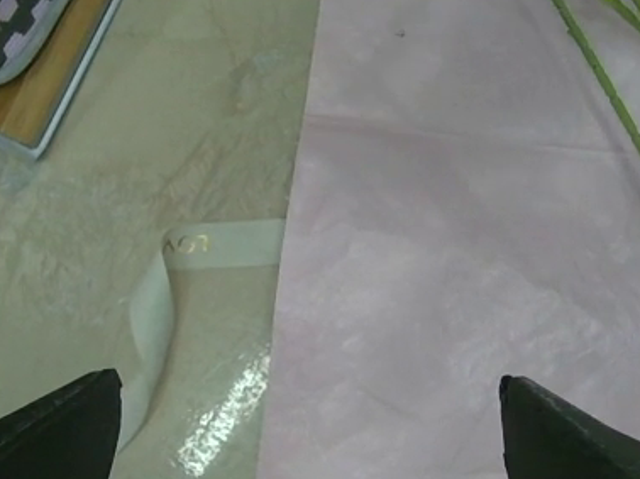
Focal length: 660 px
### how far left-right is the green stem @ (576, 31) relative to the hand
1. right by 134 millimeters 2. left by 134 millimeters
1

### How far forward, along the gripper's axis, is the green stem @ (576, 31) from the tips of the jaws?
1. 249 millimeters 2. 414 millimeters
1

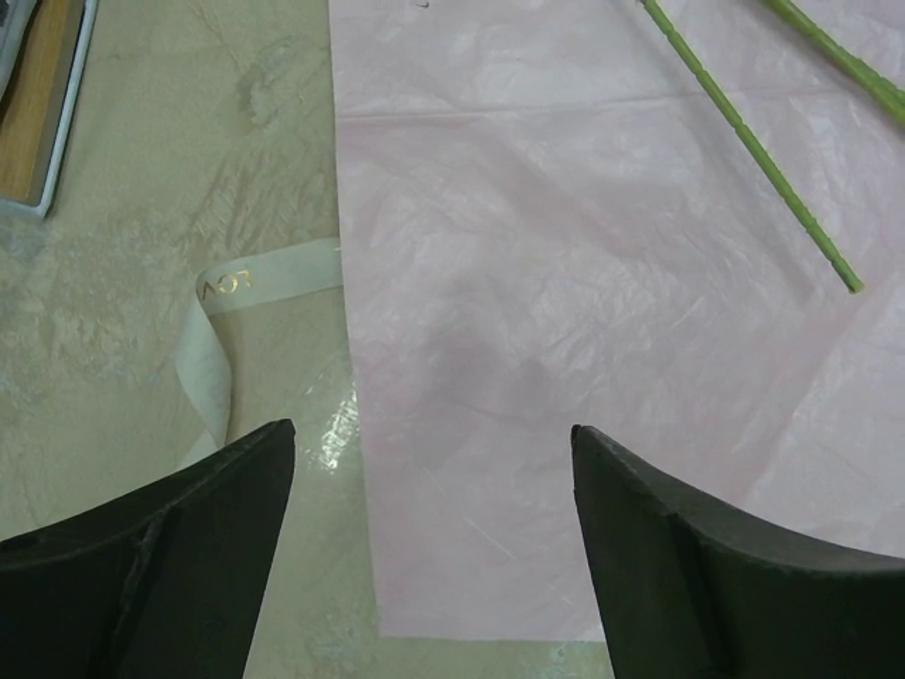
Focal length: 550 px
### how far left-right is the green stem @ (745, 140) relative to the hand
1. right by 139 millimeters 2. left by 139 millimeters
1

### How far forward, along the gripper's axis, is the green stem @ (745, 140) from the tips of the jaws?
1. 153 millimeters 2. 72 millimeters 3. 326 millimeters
1

